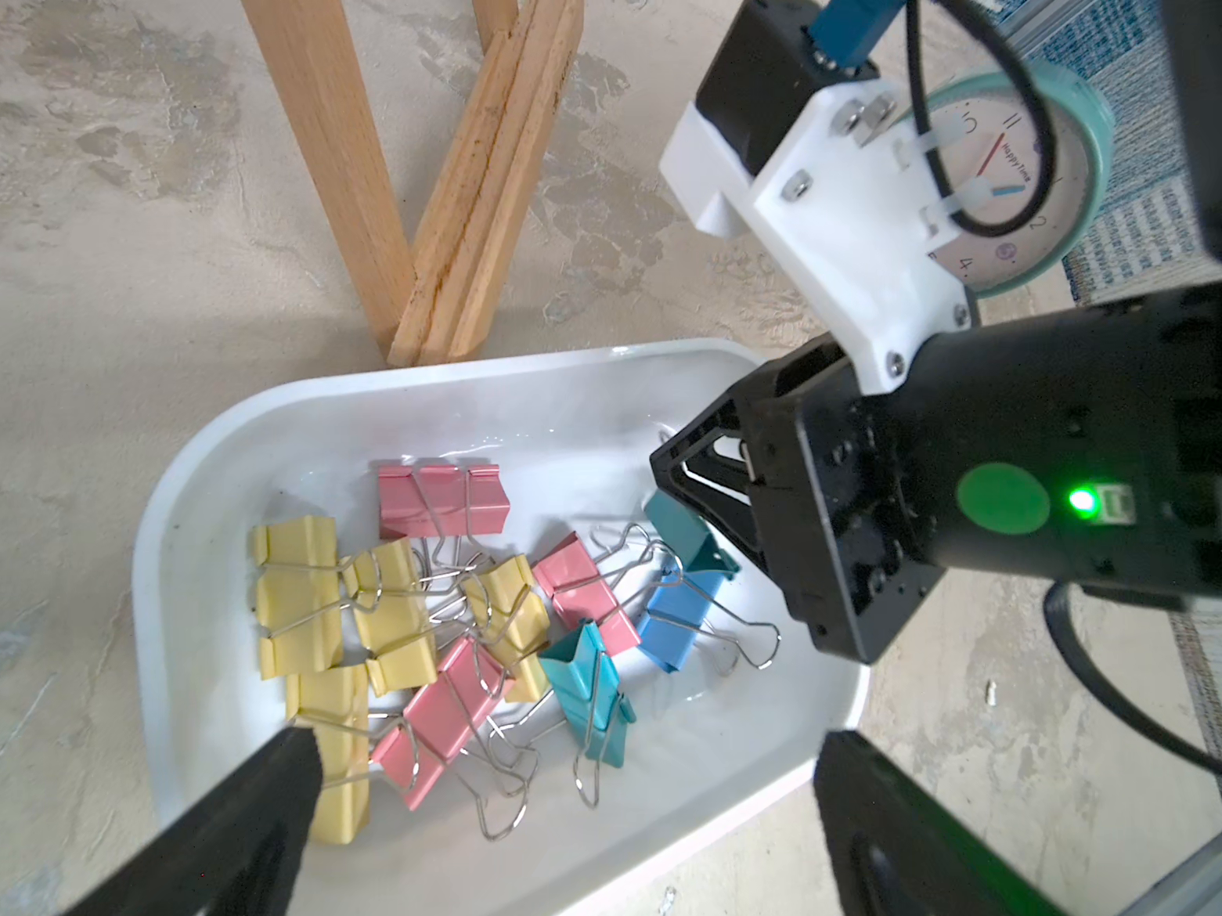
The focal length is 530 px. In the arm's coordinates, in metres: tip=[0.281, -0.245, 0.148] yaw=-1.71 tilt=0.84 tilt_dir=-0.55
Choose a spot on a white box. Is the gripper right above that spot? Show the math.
White box: pixel (154, 620)
Going straight down, the gripper lands at: (448, 683)
Offset right in the picture ≈ -0.082 m
Offset up in the picture ≈ 0.022 m
Picture right, in the arm's axes = (cos(yaw), sin(yaw)) = (cos(-1.71), sin(-1.71)) = (-0.139, -0.990)
Picture up, in the arm's axes = (-sin(yaw), cos(yaw)) = (0.990, -0.139)
Move = offset right * picture right + offset up * picture up = -0.082 * (-0.139, -0.990) + 0.022 * (0.990, -0.139) = (0.033, 0.078) m
New position = tip + move = (0.281, -0.245) + (0.033, 0.078) = (0.314, -0.167) m
Distance to move = sqrt(0.033^2 + 0.078^2) = 0.085 m
Lined up (within 0.02 m)? 0.085 >= 0.02, so no
